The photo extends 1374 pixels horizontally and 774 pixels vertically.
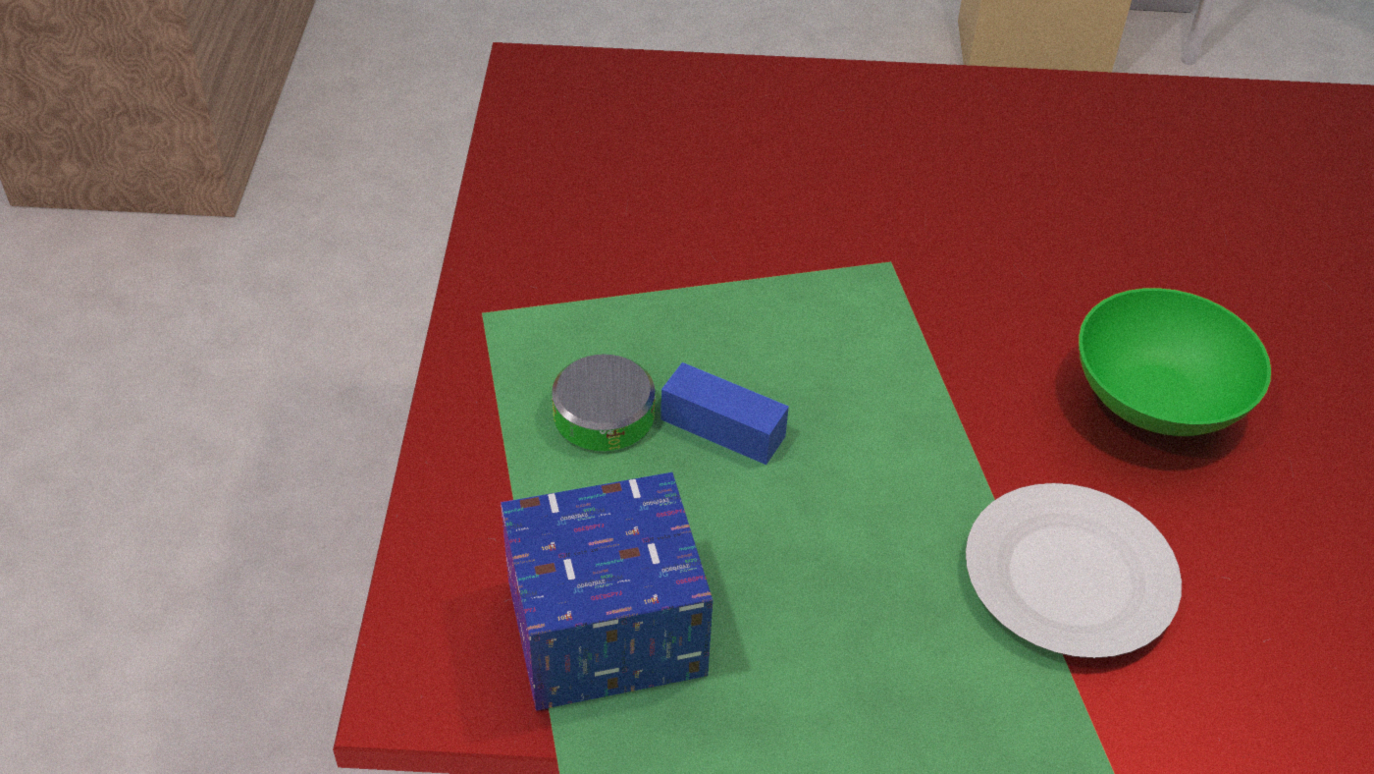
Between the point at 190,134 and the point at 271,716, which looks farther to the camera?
the point at 190,134

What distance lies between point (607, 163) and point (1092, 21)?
1535 millimetres

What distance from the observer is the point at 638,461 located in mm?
1263

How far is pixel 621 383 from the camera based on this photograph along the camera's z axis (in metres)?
1.273

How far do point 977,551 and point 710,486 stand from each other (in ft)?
0.716

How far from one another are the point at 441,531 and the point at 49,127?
61.44 inches

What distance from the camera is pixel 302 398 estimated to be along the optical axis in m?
2.291

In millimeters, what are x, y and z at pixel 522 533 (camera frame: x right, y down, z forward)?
(-116, 103, 1088)

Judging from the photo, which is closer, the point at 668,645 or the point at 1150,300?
the point at 668,645

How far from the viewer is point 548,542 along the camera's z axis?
42.67 inches

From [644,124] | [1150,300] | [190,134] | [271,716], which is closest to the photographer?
[1150,300]

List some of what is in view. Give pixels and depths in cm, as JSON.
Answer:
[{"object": "box", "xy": [607, 589], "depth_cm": 105.8}, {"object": "plate", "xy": [1074, 570], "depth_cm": 119.4}]

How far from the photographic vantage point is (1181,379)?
4.386ft

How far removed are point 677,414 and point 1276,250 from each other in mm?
613

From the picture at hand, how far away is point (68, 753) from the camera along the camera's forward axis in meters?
1.885

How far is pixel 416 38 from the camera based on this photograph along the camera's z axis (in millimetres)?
2919

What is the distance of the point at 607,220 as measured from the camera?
146.5 cm

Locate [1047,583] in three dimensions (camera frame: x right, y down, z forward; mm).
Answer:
(277, 151, 1185)
